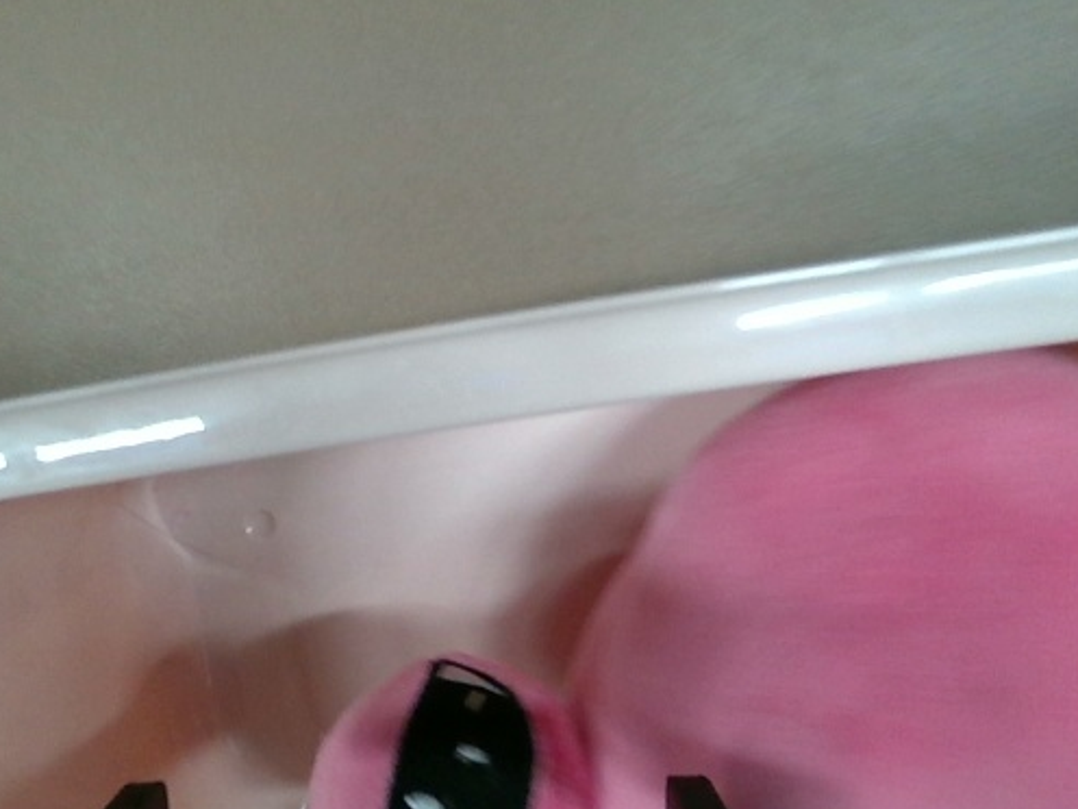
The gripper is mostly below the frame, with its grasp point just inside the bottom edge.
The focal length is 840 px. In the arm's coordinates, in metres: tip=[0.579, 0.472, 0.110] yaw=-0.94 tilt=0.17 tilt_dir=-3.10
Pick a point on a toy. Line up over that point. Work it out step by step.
Toy: at (885, 616)
Going straight down, the gripper lands at: (431, 752)
Offset right in the picture ≈ 0.089 m
Offset up in the picture ≈ 0.033 m
Picture right, in the arm's axes = (cos(yaw), sin(yaw)) = (cos(-0.94), sin(-0.94)) = (0.590, -0.808)
Picture up, in the arm's axes = (-sin(yaw), cos(yaw)) = (0.808, 0.590)
Move = offset right × picture right + offset up × picture up = 0.089 × (0.590, -0.808) + 0.033 × (0.808, 0.590) = (0.079, -0.052) m
Goal = tip + move = (0.579, 0.472) + (0.079, -0.052) = (0.658, 0.420) m
Length of the move = √(0.079² + (-0.052)²) = 0.095 m
Lined up to begin with (within 0.02 m)? 0.095 ≥ 0.02, so no
